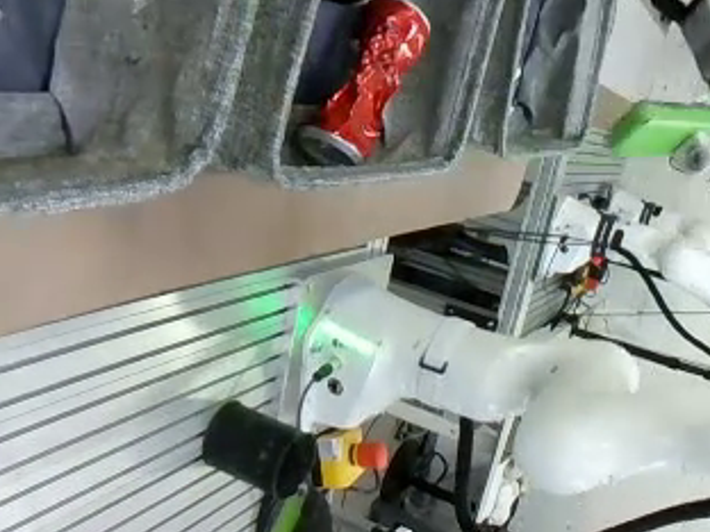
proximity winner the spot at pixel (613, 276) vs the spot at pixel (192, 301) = spot at pixel (192, 301)
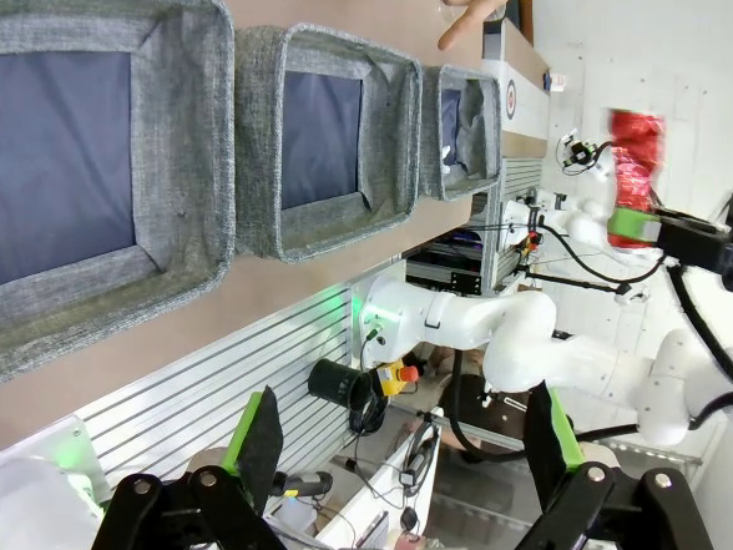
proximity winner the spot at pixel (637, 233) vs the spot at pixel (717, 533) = spot at pixel (637, 233)
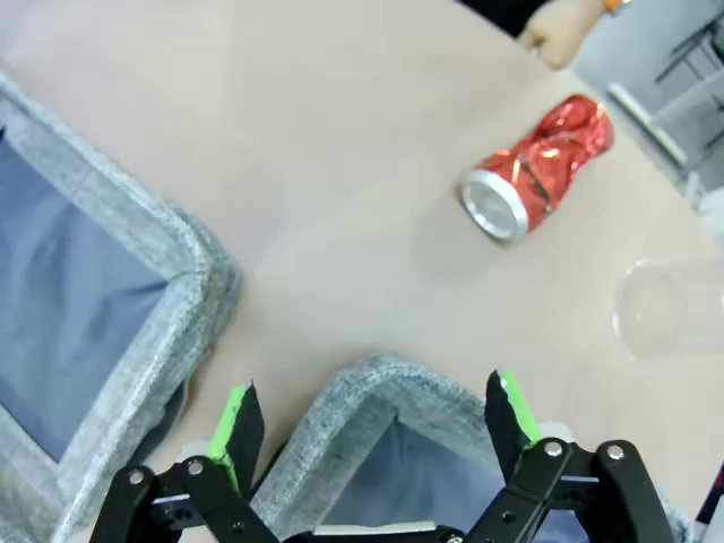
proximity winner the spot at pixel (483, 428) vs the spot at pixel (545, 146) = spot at pixel (483, 428)
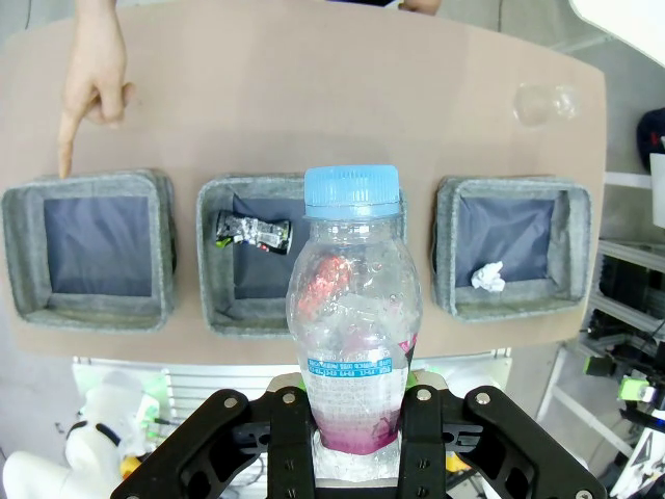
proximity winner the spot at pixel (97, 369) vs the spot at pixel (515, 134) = spot at pixel (515, 134)
